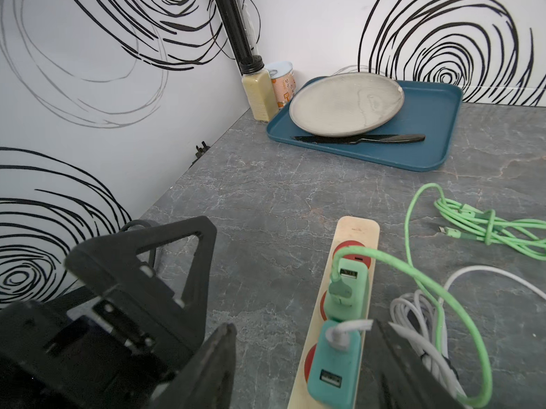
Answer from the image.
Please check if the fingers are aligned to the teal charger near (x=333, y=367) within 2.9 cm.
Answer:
No.
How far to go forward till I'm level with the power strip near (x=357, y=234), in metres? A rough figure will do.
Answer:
0.14 m ahead.
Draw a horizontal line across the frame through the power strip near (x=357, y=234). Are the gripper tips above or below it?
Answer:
The gripper tips appear below the power strip near (x=357, y=234) in the frame.
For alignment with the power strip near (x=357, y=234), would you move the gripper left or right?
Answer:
Should be right.
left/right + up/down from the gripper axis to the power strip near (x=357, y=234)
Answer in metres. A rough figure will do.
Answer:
It's 0.05 m right and 0.05 m down in the gripper's frame.
